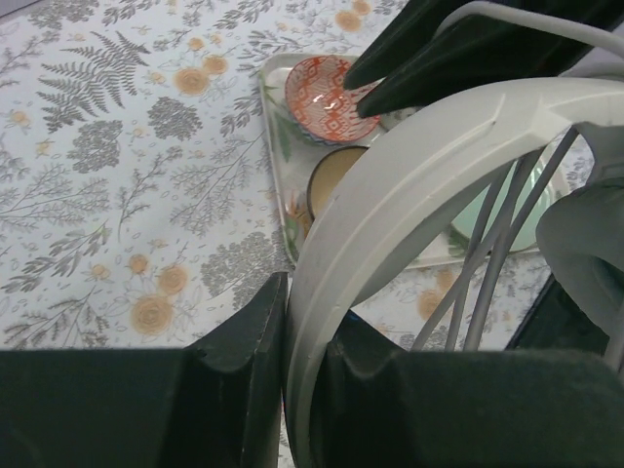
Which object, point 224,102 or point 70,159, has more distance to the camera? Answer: Point 224,102
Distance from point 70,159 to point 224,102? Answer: 18.8 cm
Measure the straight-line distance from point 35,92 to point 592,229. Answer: 52.2 cm
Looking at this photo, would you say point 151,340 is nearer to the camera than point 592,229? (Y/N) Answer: N
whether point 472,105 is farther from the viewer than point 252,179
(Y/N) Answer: N
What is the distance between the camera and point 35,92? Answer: 42.4 cm
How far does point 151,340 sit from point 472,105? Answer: 37.6 cm
